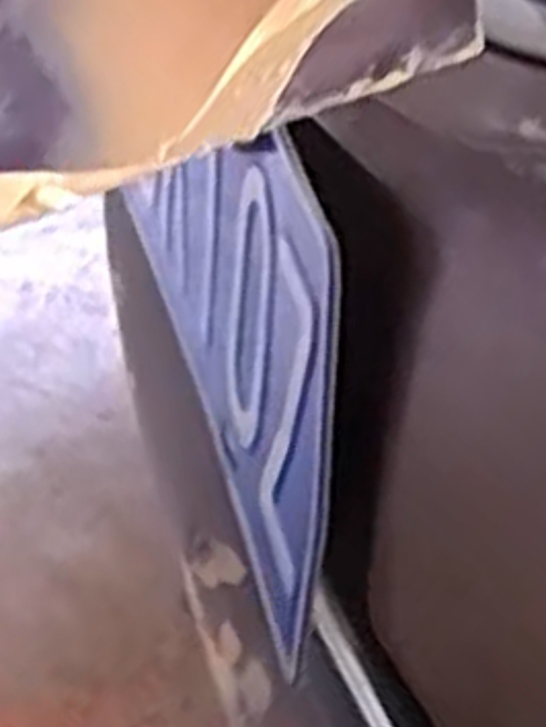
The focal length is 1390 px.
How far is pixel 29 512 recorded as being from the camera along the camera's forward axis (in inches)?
48.74

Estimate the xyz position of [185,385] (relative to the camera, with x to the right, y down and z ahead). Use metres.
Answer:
(-0.042, 0.010, 0.661)

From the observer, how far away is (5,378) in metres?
1.474

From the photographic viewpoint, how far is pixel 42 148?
21.9 cm

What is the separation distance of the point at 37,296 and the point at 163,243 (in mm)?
1151

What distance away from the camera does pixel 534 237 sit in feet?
1.740

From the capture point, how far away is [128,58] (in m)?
0.218

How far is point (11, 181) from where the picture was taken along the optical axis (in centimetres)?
21.4

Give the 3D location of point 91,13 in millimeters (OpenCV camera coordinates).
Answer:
(-29, -56, 226)

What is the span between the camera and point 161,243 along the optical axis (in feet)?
1.787

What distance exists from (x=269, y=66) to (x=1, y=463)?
1.150 metres

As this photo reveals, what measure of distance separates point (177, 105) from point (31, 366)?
1313 millimetres

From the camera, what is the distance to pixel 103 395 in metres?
1.436

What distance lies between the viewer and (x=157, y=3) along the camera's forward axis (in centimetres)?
21.9

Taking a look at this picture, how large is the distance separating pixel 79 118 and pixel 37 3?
27mm

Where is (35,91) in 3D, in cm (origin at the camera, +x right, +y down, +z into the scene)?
(-3.8, -4.3, 22.5)
